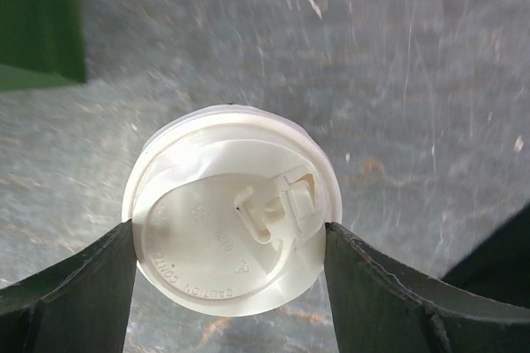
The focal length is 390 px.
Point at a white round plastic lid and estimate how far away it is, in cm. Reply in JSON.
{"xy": [232, 249], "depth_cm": 14.9}
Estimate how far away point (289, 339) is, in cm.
36.1
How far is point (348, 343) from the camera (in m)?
0.116
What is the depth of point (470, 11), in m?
0.311
